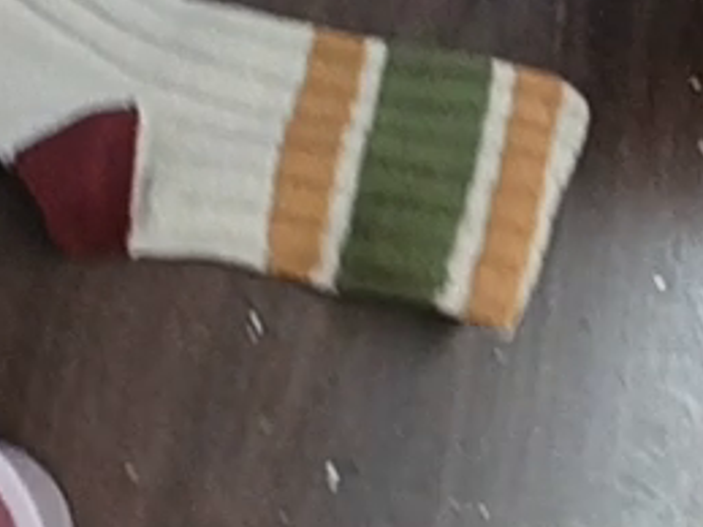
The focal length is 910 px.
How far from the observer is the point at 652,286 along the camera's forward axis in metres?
0.274

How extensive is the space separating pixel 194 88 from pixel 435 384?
0.364 feet

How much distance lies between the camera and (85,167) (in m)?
0.244

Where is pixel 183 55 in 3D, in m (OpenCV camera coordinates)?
(-0.051, -0.061, 0.264)

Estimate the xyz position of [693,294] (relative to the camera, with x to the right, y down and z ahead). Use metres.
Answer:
(0.108, 0.010, 0.276)

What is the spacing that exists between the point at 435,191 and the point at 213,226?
0.063 meters

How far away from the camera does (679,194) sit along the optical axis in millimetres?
281

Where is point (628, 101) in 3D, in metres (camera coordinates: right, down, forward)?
(0.090, -0.052, 0.284)

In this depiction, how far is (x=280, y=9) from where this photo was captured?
274 millimetres

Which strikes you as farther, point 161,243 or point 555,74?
point 555,74

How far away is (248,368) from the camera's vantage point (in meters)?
0.254

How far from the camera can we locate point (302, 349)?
0.257 meters

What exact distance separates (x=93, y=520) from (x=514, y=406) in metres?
0.125

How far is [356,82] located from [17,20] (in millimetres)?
106

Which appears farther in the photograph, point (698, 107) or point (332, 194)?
point (698, 107)

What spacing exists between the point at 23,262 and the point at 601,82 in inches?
7.37

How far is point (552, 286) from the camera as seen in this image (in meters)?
0.270

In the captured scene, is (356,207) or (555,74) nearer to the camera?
(356,207)

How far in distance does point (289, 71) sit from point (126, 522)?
0.138 m

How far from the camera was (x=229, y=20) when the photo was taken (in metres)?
0.269

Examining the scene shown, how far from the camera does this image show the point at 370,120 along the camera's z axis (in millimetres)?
265
